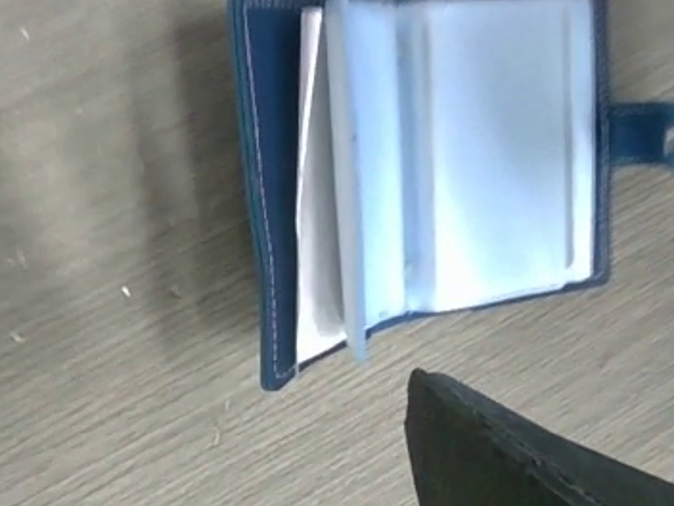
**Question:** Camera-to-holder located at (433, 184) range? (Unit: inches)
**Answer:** 10.6 inches.

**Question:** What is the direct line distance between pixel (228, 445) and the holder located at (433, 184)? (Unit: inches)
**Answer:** 4.1 inches.

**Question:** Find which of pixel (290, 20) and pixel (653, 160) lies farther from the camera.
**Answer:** Pixel (653, 160).

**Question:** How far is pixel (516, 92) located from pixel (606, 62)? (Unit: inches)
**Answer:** 1.6 inches.

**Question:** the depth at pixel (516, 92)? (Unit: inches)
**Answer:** 11.1 inches.

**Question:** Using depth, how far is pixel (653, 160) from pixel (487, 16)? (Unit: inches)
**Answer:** 2.9 inches.

